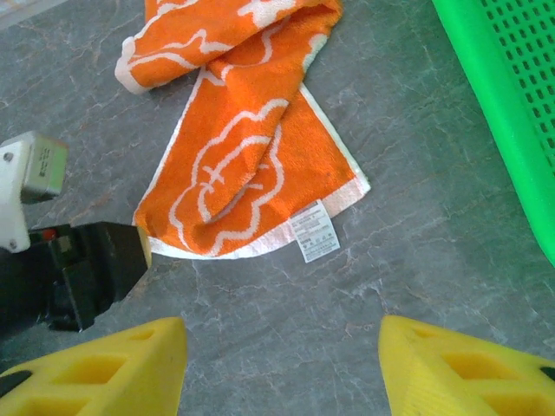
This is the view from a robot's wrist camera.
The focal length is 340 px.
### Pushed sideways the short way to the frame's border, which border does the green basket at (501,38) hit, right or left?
Right.

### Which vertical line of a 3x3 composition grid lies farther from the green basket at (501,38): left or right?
Left.

